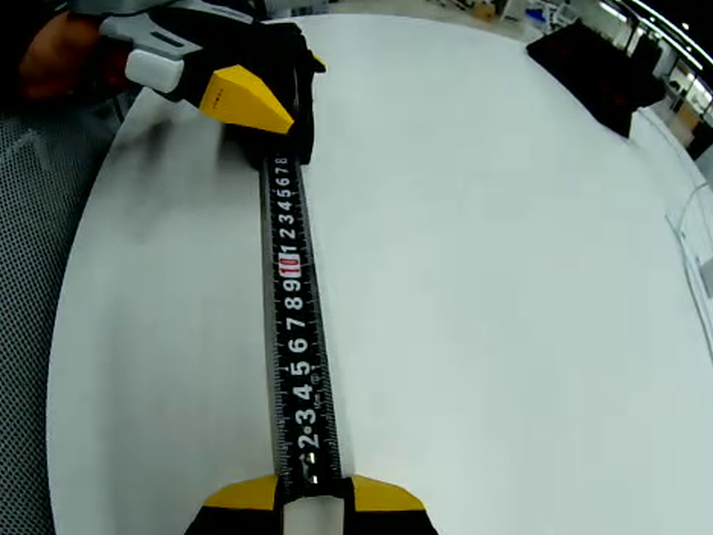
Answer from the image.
Q1. Does the tape measure at (305, 435) fit in 4 cm of space side to side?
A1. Yes.

Q2. What's the camera's distance to the tape measure at (305, 435) (cm)?
A2. ~11.4 cm.

